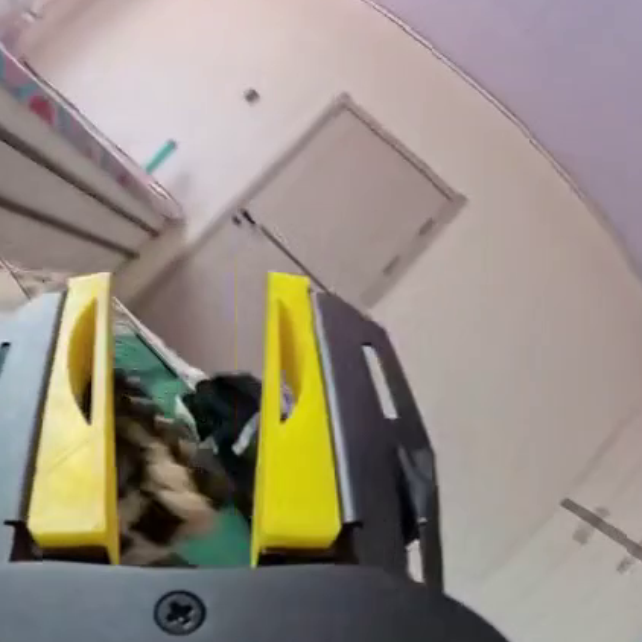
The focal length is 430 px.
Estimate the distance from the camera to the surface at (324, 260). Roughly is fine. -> 10 ft.
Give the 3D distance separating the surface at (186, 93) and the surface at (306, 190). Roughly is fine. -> 4 ft.
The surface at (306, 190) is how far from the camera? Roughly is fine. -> 10 ft.
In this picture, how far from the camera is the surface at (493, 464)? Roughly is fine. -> 10 ft.
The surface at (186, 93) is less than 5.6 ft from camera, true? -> No.
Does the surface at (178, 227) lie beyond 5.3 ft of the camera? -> Yes.
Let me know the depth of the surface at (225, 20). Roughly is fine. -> 9 ft.
